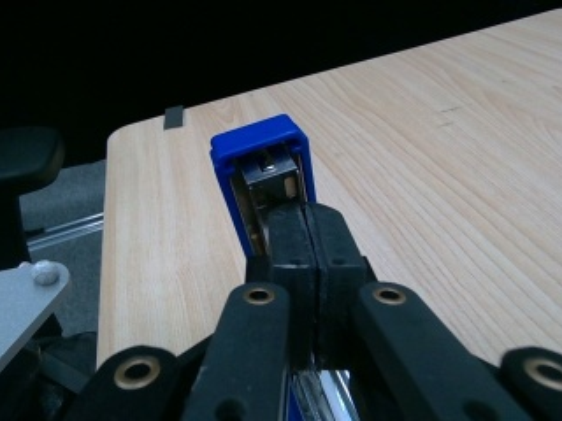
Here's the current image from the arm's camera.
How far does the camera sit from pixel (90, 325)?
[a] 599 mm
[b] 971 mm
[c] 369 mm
[b] 971 mm
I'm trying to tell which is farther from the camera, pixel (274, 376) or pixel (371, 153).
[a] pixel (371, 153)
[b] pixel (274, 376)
[a] pixel (371, 153)
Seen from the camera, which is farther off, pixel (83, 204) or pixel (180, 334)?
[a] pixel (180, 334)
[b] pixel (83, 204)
[b] pixel (83, 204)
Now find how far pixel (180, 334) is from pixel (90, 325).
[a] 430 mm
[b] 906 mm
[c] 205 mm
[b] 906 mm
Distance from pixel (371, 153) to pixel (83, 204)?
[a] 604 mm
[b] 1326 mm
[b] 1326 mm
